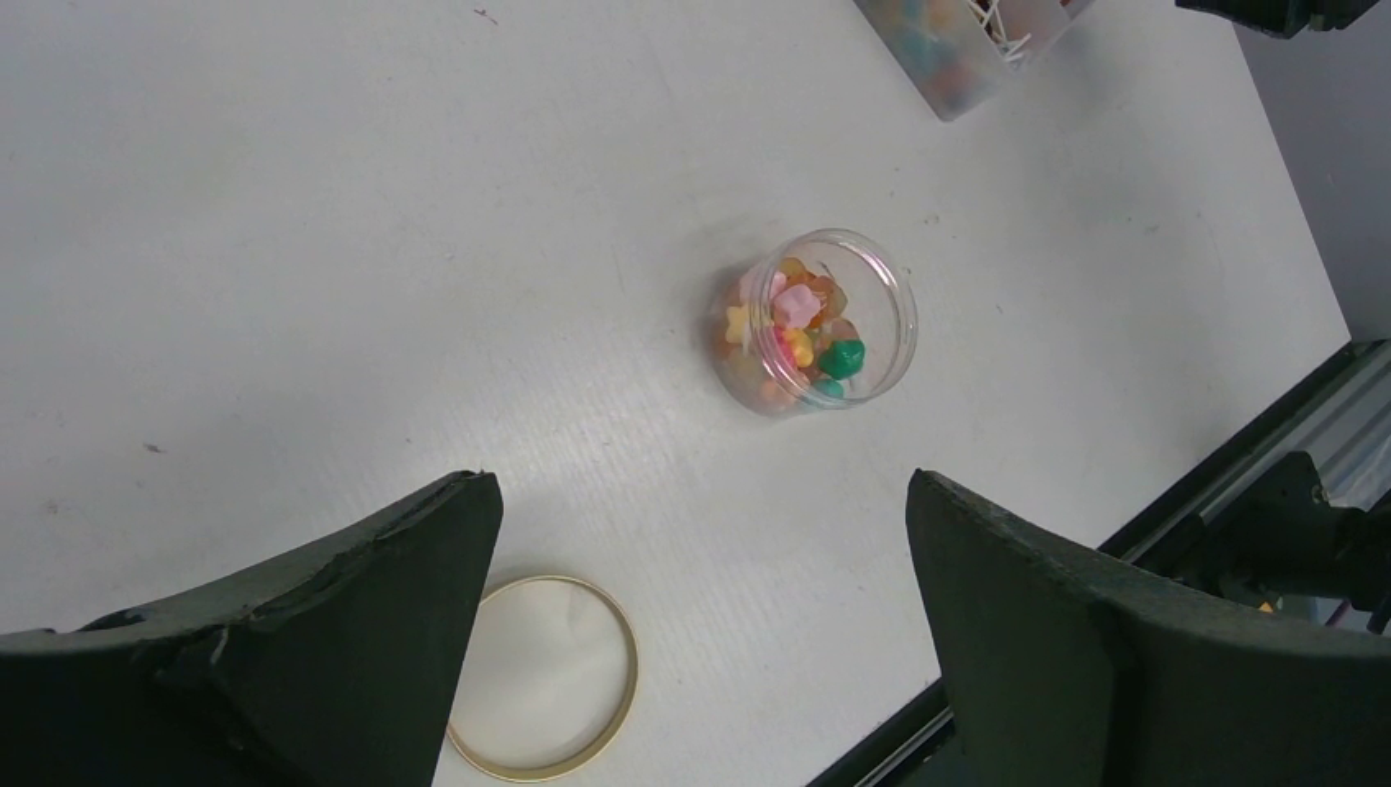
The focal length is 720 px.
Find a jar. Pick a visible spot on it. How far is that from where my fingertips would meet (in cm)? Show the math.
Where the fingertips would meet: at (698, 489), depth ≈ 14.9 cm
Jar: at (814, 318), depth ≈ 33.7 cm
Ahead = object depth - fingertip depth = 33.7 - 14.9 = 18.8 cm
Right of the fingertips ≈ 5.3 cm
Down from the fingertips ≈ -5.7 cm
Straight-line distance = √(ahead² + right² + down²) = √(18.8² + 5.3² + (-5.7)²) = 20.3 cm
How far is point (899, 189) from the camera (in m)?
0.417
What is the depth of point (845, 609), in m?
0.368
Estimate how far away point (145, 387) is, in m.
0.261
